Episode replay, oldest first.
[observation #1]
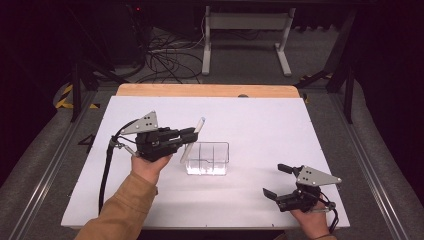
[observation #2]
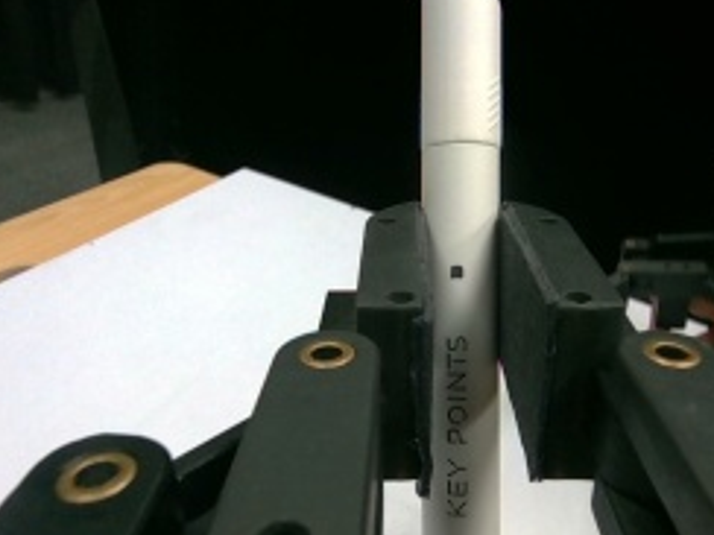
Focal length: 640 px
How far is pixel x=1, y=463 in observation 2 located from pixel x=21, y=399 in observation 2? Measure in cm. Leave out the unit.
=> 4.8
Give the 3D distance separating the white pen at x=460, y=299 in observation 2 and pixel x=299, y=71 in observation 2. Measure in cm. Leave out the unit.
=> 85.8
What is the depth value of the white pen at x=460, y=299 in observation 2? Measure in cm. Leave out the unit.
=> 11.0
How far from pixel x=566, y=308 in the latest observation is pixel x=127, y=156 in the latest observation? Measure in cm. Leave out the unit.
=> 143.8
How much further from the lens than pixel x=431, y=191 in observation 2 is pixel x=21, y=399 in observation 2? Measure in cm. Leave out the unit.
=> 25.0
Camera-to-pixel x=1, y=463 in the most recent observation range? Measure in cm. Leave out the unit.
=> 32.5
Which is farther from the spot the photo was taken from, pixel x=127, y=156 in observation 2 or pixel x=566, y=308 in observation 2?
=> pixel x=127, y=156 in observation 2
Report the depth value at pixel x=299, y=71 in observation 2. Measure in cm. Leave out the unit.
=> 91.5
